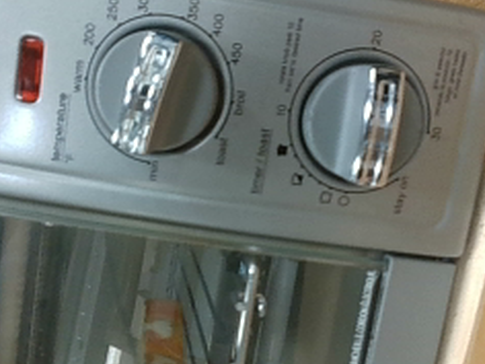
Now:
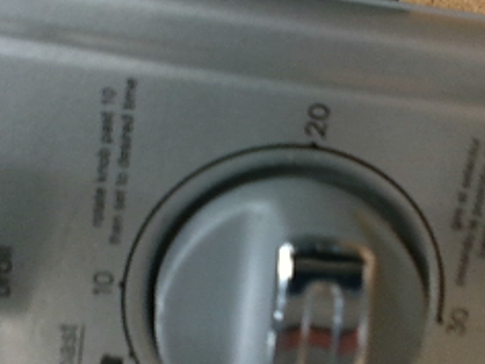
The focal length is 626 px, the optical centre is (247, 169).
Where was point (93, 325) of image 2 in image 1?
[276, 129]
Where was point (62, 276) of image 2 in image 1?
[265, 106]
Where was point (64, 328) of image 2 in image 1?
[263, 130]
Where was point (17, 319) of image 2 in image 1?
[244, 125]
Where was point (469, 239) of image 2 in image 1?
[441, 94]
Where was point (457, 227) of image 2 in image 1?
[435, 88]
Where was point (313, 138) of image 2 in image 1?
[374, 45]
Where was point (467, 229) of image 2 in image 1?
[440, 89]
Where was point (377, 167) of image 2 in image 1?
[401, 59]
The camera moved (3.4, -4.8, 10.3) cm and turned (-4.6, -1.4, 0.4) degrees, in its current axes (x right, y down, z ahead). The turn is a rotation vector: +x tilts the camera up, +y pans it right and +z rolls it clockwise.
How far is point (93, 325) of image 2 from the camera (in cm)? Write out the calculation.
Same point in image 1: (276, 129)
Lens distortion: small
Without the rotation = (276, 129) rotated by (4.6, 1.4, -0.4) degrees = (291, 78)
Parallax in y = 78 - 325 = -247 px
Pixels from centre = 78 - 169 = -91 px
Depth = (focal length * move down - pixels from centre * move ahead) / parallax = (626 * (-4.8) - (-91) * 10.3) / (-247) = (-3004.8 - (-937.3)) / (-247) = -2067.5 / (-247) = 8.4 cm
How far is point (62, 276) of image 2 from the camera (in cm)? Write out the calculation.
Same point in image 1: (265, 106)
Lens distortion: small
Without the rotation = (265, 106) rotated by (4.6, 1.4, -0.4) degrees = (280, 54)
Parallax in y = 54 - 276 = -222 px
Pixels from centre = 54 - 169 = -115 px
Depth = (focal length * move down - pixels from centre * move ahead) / parallax = (626 * (-4.8) - (-115) * 10.3) / (-222) = (-3004.8 - (-1184.5)) / (-222) = -1820.3 / (-222) = 8.2 cm
